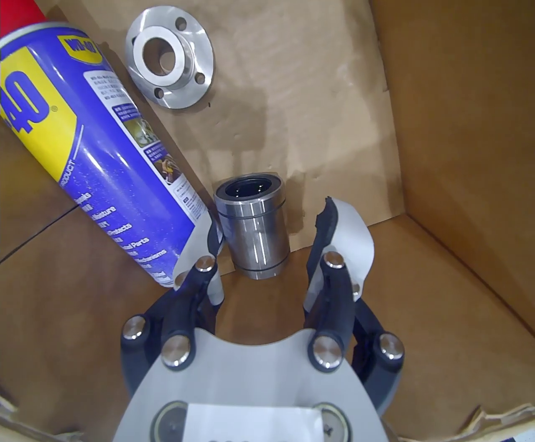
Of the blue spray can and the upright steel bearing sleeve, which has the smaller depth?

The blue spray can.

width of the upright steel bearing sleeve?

~1.8 in.

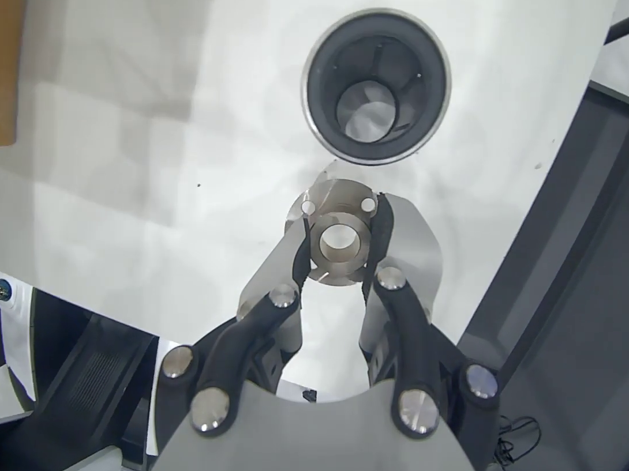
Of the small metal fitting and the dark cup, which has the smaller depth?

The dark cup.

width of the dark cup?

~2.1 in.

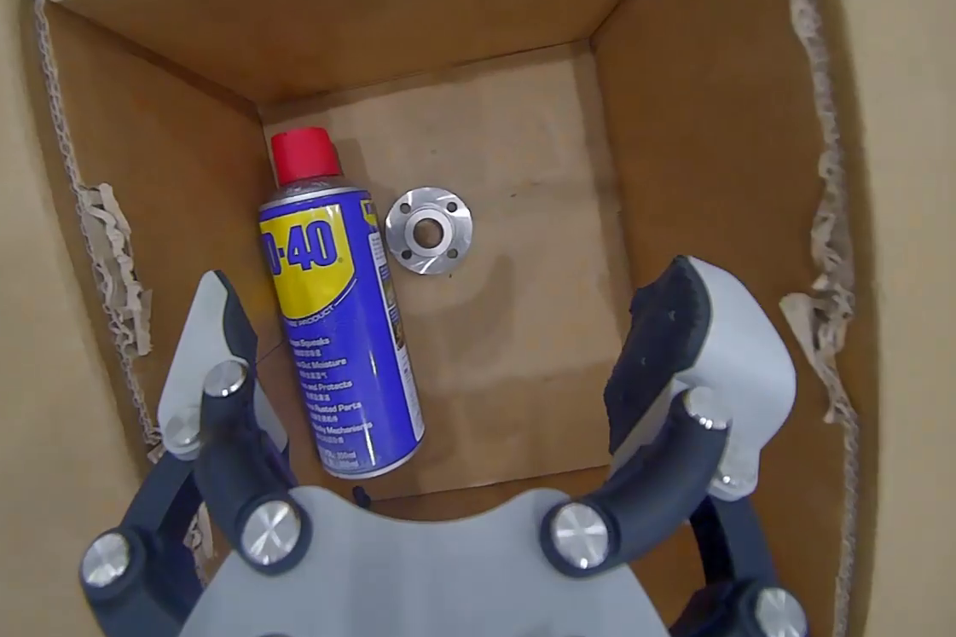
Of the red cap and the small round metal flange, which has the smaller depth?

The red cap.

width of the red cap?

~1.3 in.

